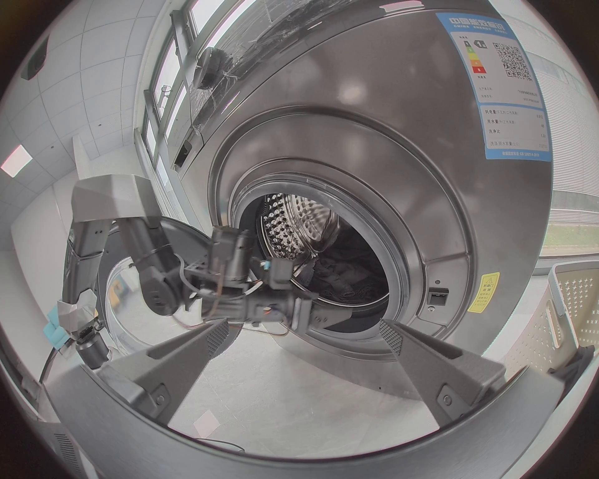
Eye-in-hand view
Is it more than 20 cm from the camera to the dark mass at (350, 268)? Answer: yes
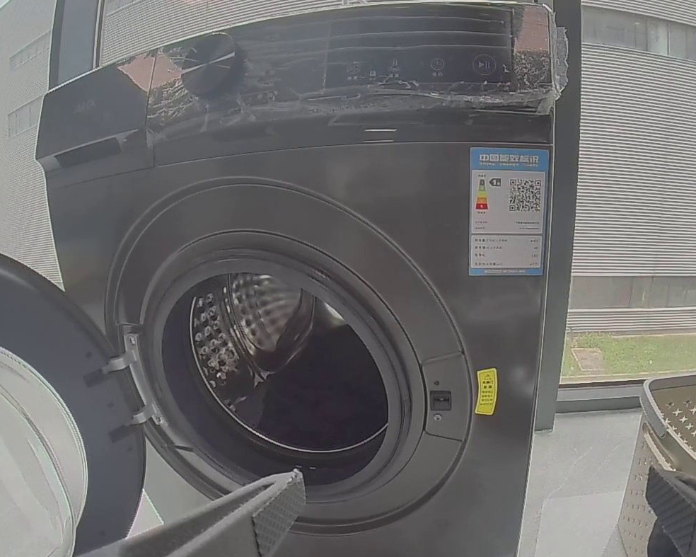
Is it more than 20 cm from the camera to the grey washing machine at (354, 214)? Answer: yes
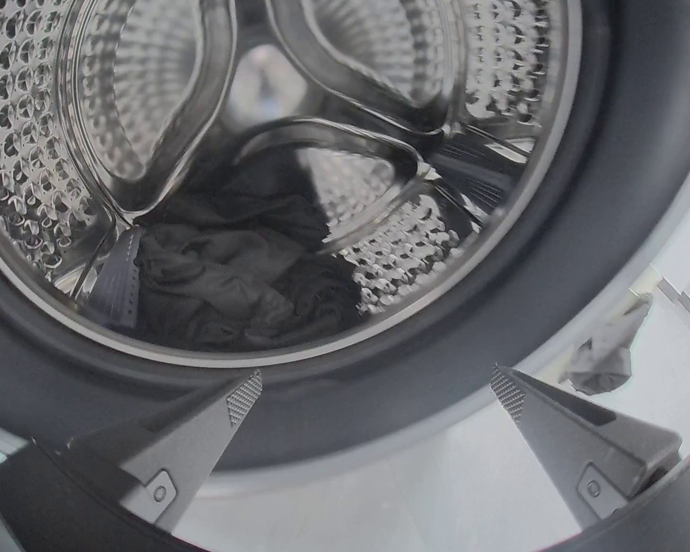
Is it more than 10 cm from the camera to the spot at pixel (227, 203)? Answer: yes
